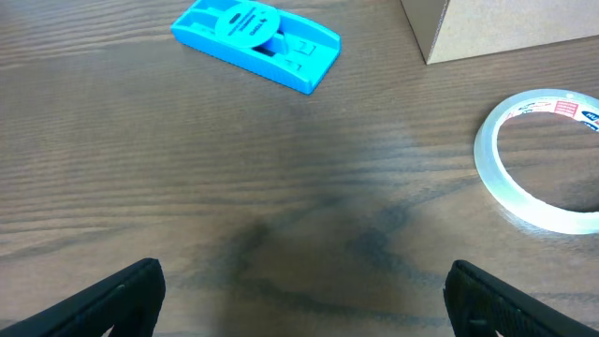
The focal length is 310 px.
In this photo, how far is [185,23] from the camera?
25.6cm

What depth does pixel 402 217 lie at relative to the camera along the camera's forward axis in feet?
0.610

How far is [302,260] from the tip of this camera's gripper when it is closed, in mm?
90

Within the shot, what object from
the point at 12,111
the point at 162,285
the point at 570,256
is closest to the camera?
the point at 162,285

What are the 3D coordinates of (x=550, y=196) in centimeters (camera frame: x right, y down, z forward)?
(15.0, 1.7, 18.1)

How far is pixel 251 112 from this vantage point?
0.765 ft

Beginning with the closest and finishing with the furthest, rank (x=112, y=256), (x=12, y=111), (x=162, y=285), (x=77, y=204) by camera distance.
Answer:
(x=162, y=285)
(x=112, y=256)
(x=77, y=204)
(x=12, y=111)

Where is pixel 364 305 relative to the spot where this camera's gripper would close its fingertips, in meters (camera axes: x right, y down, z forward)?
(0.036, 0.043, 0.073)

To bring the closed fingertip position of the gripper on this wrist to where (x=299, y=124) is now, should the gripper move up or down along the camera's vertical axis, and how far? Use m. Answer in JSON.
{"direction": "up", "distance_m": 0.066}

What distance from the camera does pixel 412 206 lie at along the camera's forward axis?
0.618 ft

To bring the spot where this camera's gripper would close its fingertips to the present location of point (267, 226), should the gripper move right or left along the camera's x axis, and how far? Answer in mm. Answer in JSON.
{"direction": "left", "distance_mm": 21}

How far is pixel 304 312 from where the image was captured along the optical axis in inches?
6.72

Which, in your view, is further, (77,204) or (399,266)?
(77,204)

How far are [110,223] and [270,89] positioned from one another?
0.493 feet

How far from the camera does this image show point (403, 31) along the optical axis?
9.83 inches

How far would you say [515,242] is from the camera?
6.78 inches

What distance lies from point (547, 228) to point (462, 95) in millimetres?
101

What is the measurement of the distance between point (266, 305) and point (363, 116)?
0.463ft

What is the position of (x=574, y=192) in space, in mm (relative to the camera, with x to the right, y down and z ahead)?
(163, 14, 180)

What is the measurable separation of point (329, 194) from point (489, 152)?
0.331 ft

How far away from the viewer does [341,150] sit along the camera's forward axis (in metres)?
0.210

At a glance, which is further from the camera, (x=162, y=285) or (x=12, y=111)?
(x=12, y=111)

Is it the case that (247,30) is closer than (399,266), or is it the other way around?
(399,266)

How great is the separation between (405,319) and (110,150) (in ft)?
0.778

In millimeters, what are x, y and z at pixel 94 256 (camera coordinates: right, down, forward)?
(-137, 58, 199)

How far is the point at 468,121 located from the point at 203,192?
7.45 inches

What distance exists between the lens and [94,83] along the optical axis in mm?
268
